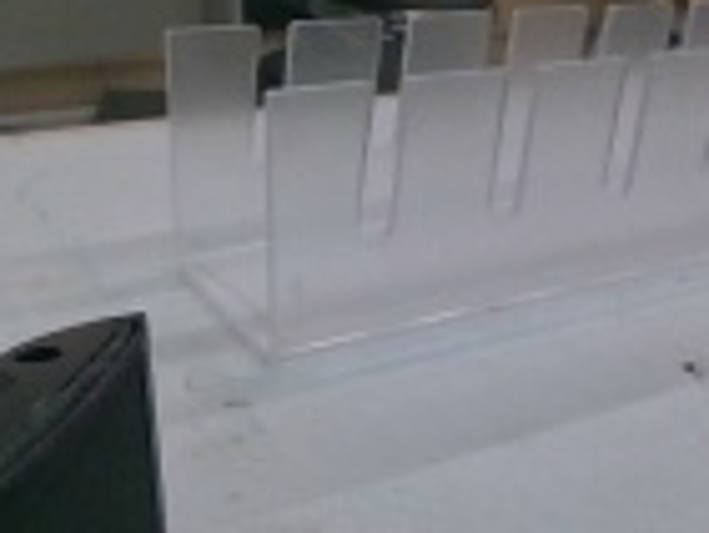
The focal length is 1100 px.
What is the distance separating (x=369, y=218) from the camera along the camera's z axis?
0.27 m

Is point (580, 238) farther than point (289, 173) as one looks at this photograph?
Yes

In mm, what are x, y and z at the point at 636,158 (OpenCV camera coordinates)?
(80, -30, 303)

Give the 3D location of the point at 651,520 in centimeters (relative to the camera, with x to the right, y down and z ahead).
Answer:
(6.1, 5.2, 21.6)

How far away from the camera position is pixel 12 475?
0.07 metres

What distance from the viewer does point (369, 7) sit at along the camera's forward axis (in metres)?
1.77

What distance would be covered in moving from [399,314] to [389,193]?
0.03 m

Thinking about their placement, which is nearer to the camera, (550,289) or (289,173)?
(289,173)

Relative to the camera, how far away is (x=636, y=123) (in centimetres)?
29.9

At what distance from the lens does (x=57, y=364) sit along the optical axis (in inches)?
3.61

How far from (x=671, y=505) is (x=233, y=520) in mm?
90

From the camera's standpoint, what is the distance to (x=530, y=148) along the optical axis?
0.28 metres

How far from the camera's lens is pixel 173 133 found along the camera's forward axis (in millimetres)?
307

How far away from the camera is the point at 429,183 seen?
273 millimetres

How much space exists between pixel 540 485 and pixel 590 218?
0.330ft

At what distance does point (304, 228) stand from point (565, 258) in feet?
0.28

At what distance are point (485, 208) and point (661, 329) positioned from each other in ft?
0.20

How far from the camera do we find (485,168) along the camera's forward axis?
0.918 ft

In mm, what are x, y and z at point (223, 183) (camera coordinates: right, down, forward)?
(-37, -23, 320)

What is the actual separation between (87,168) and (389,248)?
0.16m
